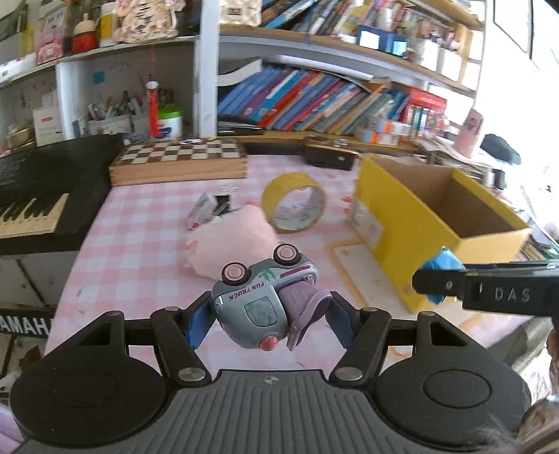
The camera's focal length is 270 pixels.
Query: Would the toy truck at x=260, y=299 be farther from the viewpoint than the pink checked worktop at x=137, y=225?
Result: nope
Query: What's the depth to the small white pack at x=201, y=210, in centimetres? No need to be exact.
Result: about 38 centimetres
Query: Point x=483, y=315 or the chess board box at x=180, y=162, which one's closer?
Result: point x=483, y=315
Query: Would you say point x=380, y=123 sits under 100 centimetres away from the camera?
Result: yep
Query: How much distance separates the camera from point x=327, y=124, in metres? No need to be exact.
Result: about 0.77 metres
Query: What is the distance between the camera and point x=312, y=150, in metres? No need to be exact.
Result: about 0.63 metres
